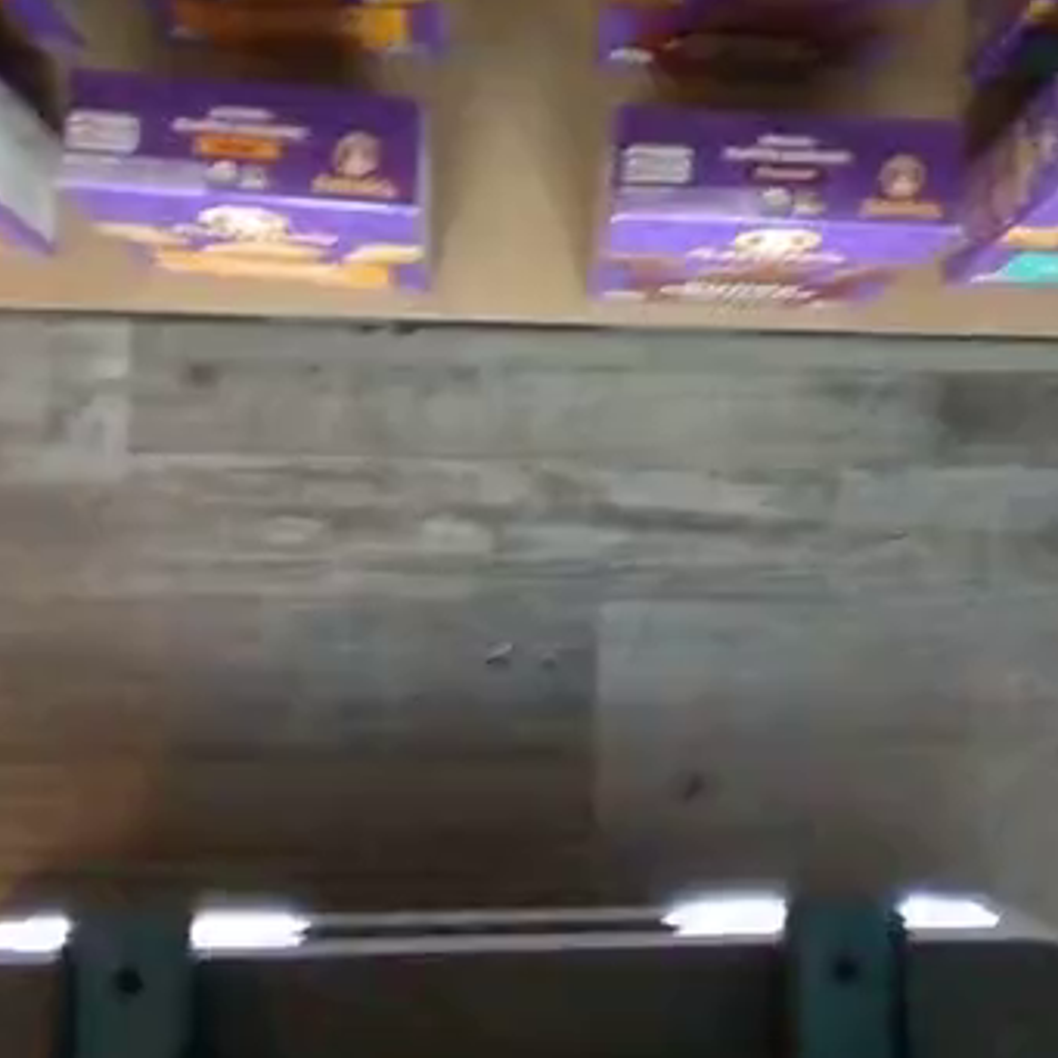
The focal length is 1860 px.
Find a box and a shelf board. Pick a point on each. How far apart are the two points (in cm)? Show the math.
Box: at (224, 178), depth ≈ 73.2 cm
Shelf board: at (522, 100), depth ≈ 95.5 cm
Gap across the image ≈ 12.5 cm
Depth gap = 95.5 - 73.2 = 22.3 cm
Straight-line distance = √(gap across the image² + depth gap²) = √(12.5² + 22.3²) = 25.6 cm
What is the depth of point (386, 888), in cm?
98.2
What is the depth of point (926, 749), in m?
1.004
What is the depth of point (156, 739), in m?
0.985
